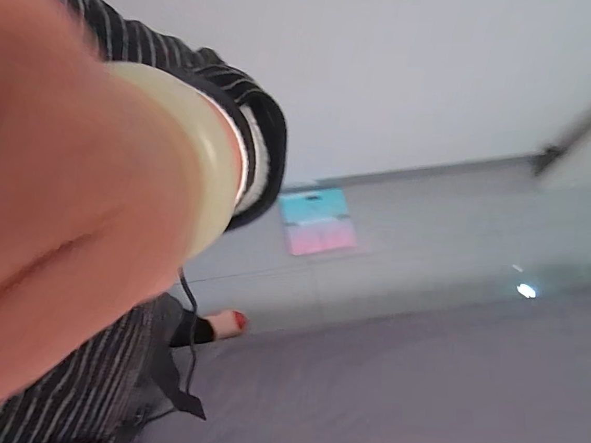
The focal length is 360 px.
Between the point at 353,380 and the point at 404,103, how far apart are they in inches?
32.45

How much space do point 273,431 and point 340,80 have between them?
86.7 cm

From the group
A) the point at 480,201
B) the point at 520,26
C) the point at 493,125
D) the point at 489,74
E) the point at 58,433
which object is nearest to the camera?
the point at 58,433

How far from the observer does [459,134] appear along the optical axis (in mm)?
1198

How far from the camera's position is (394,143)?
4.182 ft

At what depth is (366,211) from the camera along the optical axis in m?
1.383

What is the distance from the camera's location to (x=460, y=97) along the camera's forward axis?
3.430 ft

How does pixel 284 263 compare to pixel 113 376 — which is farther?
pixel 284 263

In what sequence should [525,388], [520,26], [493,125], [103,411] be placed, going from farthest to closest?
[493,125] > [520,26] > [525,388] > [103,411]

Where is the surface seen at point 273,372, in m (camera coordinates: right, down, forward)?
(-0.040, 0.289, 0.689)

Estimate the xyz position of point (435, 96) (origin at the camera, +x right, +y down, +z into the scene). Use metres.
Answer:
(0.425, -0.377, 1.052)

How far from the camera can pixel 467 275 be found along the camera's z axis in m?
1.355

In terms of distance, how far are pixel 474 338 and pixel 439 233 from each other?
2.439 ft

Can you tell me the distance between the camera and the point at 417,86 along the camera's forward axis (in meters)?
1.021

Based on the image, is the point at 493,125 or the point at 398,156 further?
the point at 398,156

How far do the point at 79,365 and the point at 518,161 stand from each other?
1703 millimetres

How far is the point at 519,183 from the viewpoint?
148.5cm

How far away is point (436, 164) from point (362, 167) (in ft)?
0.949

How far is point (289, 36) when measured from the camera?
2.831ft

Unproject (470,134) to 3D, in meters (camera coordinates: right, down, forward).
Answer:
(0.605, -0.300, 1.196)

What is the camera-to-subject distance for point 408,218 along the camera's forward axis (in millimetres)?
1424

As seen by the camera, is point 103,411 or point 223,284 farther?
point 223,284

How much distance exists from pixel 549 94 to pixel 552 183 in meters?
0.567
